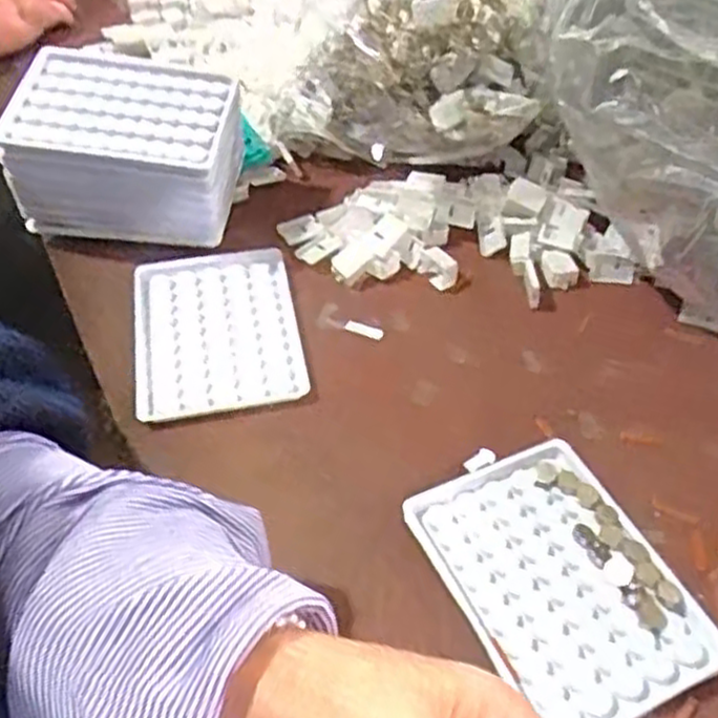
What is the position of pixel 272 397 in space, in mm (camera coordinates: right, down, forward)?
(-48, 21, 453)

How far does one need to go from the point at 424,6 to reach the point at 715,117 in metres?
0.207

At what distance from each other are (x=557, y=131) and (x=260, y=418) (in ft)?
1.100

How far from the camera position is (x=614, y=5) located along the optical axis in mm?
455

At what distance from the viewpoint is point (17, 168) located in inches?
19.55

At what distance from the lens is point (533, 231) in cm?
52.6

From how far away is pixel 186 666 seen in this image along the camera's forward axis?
0.781ft

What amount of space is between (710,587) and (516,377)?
15.1cm

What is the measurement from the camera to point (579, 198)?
53.0cm

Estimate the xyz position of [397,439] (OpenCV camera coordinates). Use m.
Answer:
(0.021, 0.043, 0.433)

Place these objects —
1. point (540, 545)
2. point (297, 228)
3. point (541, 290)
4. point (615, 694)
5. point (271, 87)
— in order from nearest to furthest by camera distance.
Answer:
point (615, 694)
point (540, 545)
point (541, 290)
point (297, 228)
point (271, 87)

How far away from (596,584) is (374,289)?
9.17 inches

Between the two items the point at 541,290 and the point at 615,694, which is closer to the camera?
the point at 615,694

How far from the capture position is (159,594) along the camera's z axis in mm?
252

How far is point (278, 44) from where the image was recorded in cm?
69.3

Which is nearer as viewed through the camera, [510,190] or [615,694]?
[615,694]

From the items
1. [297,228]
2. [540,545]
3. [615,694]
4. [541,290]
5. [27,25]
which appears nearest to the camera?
[615,694]

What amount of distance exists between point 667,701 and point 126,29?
717 mm

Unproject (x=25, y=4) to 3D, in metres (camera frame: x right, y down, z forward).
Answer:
(-0.310, -0.330, 0.756)

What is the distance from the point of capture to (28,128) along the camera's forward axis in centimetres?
49.8

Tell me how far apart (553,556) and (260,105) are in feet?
1.395

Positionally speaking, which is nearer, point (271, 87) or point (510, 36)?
point (510, 36)

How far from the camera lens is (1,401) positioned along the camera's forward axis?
36.9 centimetres
